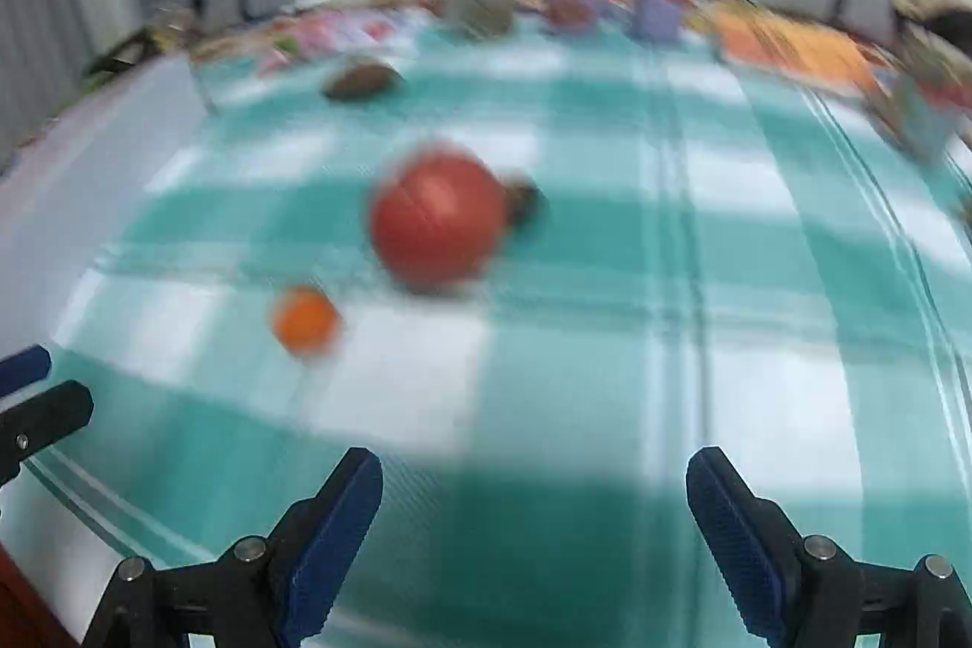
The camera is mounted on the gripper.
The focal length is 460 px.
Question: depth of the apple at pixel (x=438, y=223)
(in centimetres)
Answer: 18.7 centimetres

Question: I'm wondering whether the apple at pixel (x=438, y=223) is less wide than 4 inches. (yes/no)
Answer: yes

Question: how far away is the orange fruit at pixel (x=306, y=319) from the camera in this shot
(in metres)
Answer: 0.195 metres

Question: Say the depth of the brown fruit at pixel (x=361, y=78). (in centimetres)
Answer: 34.7 centimetres

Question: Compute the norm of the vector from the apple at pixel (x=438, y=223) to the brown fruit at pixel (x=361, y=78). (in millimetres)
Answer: 266 millimetres

